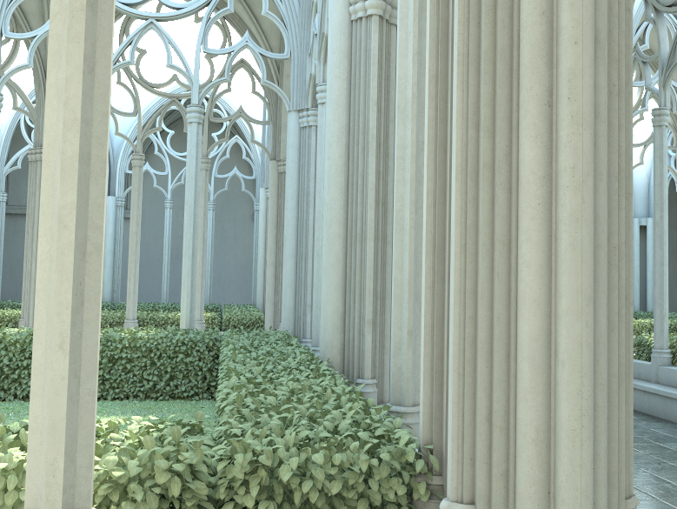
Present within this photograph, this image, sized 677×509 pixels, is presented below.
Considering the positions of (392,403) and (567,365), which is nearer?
(567,365)

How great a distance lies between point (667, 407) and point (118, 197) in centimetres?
1808

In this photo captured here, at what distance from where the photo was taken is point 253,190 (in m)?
28.3

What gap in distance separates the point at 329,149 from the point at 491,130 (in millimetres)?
3915

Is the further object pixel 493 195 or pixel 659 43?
pixel 659 43

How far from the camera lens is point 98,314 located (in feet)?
8.50

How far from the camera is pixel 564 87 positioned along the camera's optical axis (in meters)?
2.56

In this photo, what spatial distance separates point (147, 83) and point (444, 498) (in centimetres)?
1408

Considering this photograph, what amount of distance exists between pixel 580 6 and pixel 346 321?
4192 millimetres

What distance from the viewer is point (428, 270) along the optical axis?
317 cm

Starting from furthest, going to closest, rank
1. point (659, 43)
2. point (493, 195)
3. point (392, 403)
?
1. point (659, 43)
2. point (392, 403)
3. point (493, 195)

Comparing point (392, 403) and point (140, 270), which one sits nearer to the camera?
point (392, 403)

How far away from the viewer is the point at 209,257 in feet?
78.2

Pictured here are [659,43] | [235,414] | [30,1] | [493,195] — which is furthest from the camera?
[30,1]

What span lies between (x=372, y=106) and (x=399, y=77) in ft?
4.44

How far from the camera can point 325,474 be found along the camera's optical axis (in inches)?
122

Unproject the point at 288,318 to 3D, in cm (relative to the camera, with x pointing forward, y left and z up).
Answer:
(1102, 70, -90)

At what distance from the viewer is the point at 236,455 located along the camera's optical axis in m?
2.96

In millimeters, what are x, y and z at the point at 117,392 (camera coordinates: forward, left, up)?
(9703, 2716, -1701)

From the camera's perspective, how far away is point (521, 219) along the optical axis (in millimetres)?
2640

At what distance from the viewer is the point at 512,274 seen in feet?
8.73

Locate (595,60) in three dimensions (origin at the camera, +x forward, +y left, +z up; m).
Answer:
(2.65, -0.90, 0.68)

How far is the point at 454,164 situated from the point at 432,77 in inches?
23.1
